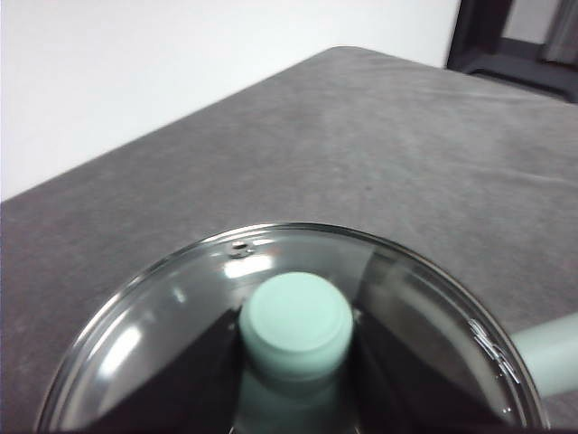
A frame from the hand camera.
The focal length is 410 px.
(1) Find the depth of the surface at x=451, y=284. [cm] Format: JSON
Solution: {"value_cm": 16.5}
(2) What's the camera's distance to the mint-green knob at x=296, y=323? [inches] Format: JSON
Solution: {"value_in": 4.0}
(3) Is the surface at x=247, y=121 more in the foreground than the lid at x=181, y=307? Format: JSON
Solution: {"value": false}
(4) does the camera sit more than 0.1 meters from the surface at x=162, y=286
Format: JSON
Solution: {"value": true}
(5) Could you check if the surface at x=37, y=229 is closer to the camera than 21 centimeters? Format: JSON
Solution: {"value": false}
